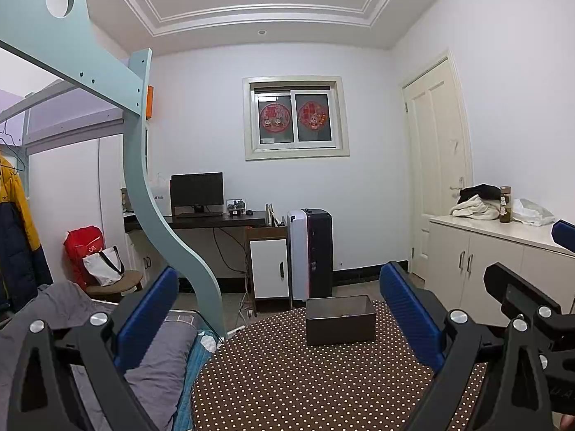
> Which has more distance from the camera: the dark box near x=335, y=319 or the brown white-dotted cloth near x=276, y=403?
That would be the dark box.
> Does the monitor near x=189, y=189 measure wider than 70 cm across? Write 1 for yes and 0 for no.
0
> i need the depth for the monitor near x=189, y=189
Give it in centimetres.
Roughly 222.8 cm.
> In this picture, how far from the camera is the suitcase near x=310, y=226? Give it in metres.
Approximately 1.868 m.
